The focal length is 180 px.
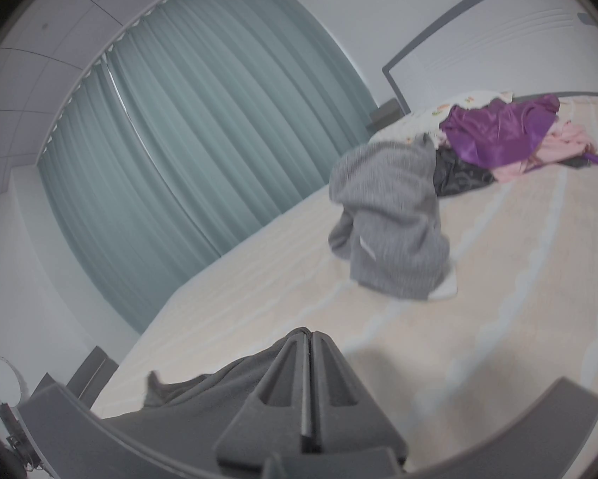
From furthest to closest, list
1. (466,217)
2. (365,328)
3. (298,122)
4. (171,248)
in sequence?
(171,248) > (298,122) > (466,217) > (365,328)

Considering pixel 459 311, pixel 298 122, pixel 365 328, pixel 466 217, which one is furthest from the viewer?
pixel 298 122

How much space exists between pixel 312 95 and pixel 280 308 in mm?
1457

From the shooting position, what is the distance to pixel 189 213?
50.57 inches

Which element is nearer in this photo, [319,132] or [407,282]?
[407,282]

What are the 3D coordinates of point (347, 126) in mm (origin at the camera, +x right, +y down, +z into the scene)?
(374, -877, 1258)

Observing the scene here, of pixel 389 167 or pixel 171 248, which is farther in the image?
pixel 171 248

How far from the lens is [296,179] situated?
129.1 centimetres

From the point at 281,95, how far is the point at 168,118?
0.870 m

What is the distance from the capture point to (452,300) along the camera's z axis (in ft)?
0.371

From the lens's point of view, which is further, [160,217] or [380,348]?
[160,217]

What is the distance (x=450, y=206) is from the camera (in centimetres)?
20.5

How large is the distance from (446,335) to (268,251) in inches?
19.13

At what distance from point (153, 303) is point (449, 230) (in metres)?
2.199

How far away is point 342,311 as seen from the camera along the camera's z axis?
0.588 feet

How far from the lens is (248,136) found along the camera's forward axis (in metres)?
1.169

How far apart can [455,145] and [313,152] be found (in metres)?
1.151

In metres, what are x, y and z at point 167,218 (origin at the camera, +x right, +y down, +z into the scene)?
(-1.053, -0.171, 1.272)

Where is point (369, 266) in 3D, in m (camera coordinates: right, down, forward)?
(0.067, 0.025, 0.165)

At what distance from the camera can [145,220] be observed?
125.3cm

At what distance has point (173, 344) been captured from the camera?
362mm

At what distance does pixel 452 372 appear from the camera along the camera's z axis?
0.074m

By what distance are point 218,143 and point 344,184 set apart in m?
1.286
